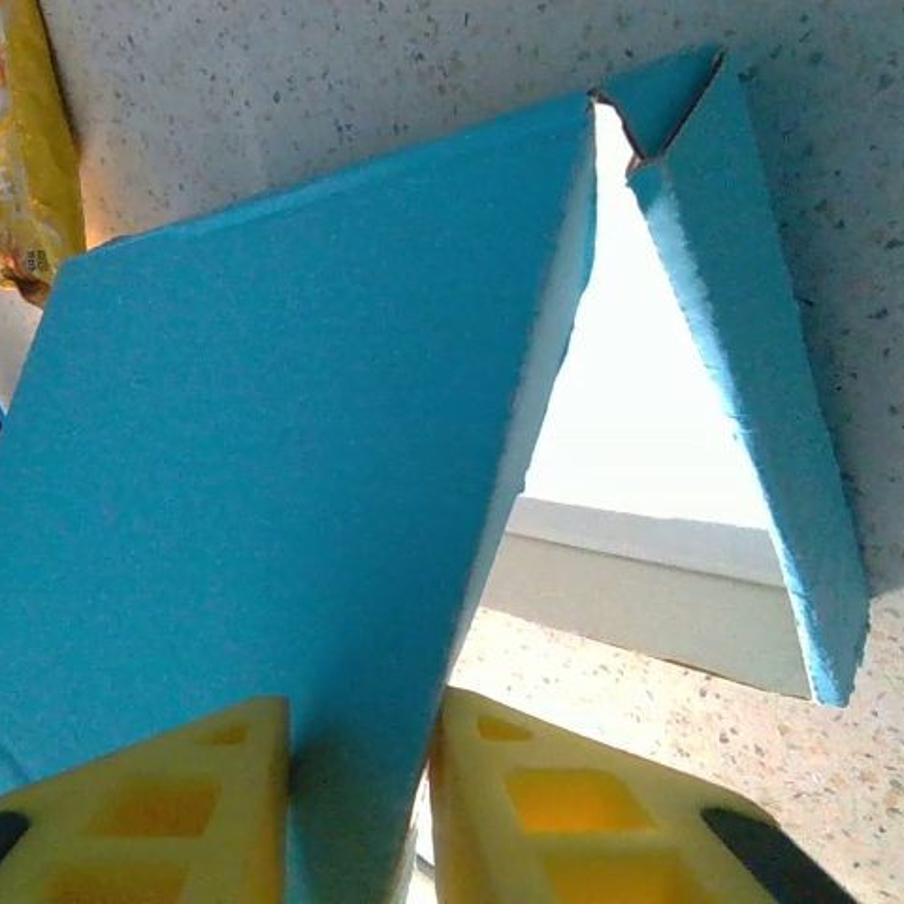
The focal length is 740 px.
Quick one: fingertip distance to the yellow packet at column 6, row 132 in millimeters? A rough figure will do.
Answer: 343 millimeters
Using the camera on my hand, how far up or down is the box at column 251, row 471 from where I point in millimeters? A rough figure will do.
Answer: up 15 millimeters
Tell me the along-axis distance from the gripper's tips to the box at column 251, row 471. Measure in millimeters. A rough figure will do.
Answer: 42 millimeters
Tell me whether the box at column 251, row 471 sits left of the fingers. Reply YES or NO.
Answer: YES
